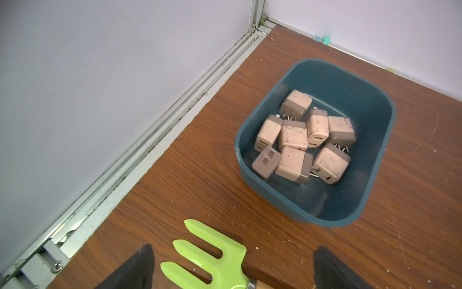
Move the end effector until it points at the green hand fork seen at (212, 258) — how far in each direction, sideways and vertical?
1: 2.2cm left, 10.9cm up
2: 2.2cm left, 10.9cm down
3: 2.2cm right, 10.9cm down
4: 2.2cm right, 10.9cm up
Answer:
2
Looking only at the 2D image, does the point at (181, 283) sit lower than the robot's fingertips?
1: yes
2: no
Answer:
1
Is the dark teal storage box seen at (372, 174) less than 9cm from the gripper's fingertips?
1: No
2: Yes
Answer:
1
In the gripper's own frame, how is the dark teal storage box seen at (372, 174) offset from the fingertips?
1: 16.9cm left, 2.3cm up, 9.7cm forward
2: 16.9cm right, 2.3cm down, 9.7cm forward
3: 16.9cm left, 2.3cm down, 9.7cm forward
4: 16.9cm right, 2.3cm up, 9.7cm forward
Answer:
2
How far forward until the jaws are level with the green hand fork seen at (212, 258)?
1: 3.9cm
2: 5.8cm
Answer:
2
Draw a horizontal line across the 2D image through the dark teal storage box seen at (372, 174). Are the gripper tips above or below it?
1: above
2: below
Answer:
2
